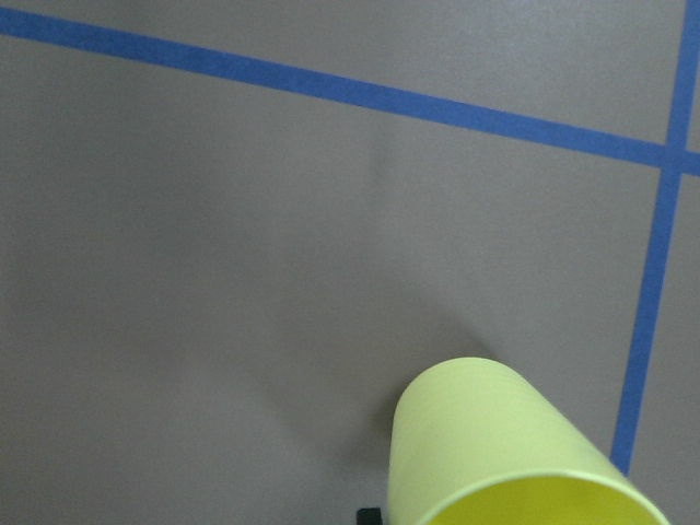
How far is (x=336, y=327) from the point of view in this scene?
0.206 m

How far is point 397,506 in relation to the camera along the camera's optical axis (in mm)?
136

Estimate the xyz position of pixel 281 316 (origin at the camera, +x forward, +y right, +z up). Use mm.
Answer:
(204, -28, -20)

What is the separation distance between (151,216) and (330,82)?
0.088m

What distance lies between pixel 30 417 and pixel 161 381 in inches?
2.00

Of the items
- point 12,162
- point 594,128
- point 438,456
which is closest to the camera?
point 438,456

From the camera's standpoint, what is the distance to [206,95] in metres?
0.199

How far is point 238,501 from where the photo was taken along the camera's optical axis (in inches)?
8.03

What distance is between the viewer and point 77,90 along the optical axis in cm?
19.4

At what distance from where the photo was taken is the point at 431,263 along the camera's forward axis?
0.689 ft

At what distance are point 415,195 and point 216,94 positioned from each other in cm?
8.8

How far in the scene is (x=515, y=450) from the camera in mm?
132

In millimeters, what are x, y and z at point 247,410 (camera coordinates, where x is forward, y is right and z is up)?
(203, -41, -58)

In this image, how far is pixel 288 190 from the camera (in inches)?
8.00

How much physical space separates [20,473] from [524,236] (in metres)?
0.221

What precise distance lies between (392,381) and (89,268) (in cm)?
12.7

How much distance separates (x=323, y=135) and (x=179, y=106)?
2.23 inches

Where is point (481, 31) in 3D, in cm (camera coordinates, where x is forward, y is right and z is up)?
(21.0, 5.4, 9.7)

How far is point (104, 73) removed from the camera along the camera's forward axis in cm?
19.5

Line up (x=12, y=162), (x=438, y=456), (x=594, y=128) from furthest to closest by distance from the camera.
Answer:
(x=594, y=128), (x=12, y=162), (x=438, y=456)

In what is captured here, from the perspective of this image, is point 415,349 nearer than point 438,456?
No

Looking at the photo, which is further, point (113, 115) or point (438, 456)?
point (113, 115)
